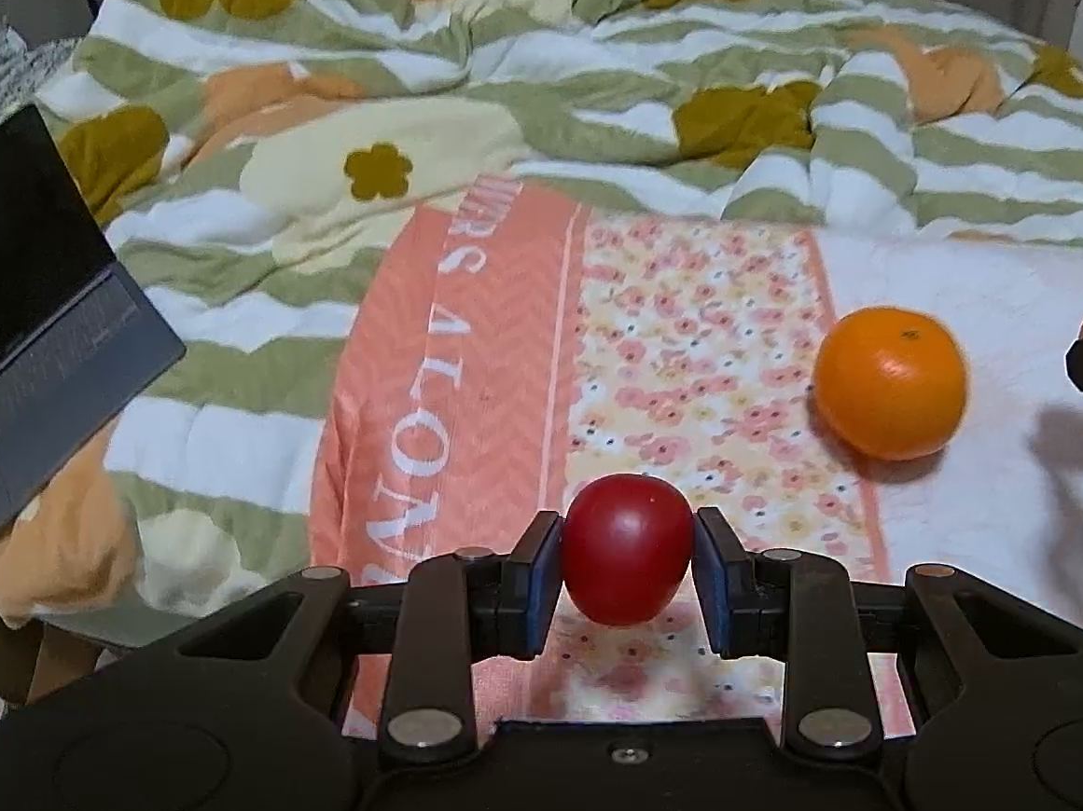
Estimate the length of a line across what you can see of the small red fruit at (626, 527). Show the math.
Real span ≈ 3.2 cm
Edge pixels: (626, 474), (626, 625)
Apparent span = 625 − 474 = 151 px
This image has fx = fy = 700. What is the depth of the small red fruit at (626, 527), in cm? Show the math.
Distance from the camera = focal length × real span / apparent span = 700 × 3.2 / 151 = 14.8 cm
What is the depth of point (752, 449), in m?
0.245
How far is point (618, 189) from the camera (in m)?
0.629
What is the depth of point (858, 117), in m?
0.672
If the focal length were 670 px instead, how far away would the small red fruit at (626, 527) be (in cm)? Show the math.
Distance from the camera = focal length × real span / apparent span = 670 × 3.2 / 151 = 14.2 cm
